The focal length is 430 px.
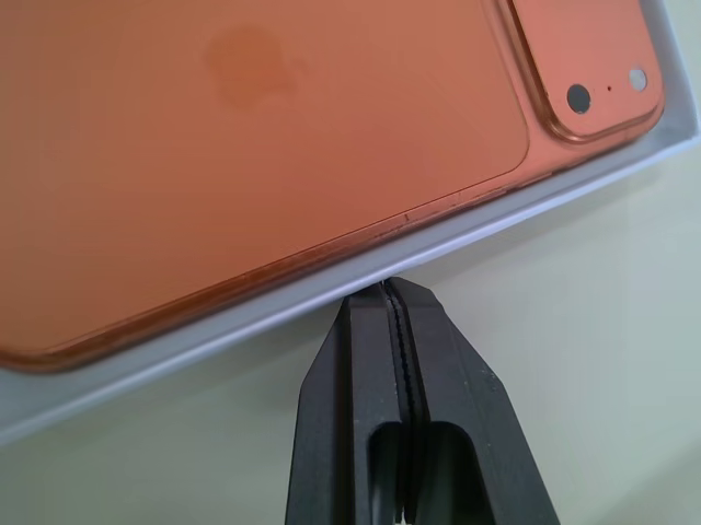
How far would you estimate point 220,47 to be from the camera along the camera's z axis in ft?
0.261

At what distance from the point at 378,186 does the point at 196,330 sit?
0.044 meters

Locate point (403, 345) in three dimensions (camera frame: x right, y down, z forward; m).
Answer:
(0.010, 0.014, 0.070)

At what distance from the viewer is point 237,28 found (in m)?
0.080

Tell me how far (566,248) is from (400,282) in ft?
0.206

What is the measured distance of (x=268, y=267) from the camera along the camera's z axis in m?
0.082

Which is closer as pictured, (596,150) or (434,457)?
(434,457)

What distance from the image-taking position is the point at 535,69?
0.096 metres

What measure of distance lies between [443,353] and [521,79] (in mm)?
66

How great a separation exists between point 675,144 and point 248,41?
0.347ft

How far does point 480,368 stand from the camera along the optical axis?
0.067 meters

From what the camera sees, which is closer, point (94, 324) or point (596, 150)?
point (94, 324)

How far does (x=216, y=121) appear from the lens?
0.081 metres

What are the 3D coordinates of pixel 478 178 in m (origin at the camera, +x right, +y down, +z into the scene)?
(0.029, -0.018, 0.092)

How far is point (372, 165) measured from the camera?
8.6 centimetres

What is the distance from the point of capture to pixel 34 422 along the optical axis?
72mm

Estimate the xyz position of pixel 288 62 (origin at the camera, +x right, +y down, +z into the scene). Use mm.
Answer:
(-11, -38, 82)

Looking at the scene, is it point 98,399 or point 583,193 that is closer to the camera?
point 98,399

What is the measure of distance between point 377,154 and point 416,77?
19mm

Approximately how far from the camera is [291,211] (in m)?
0.083
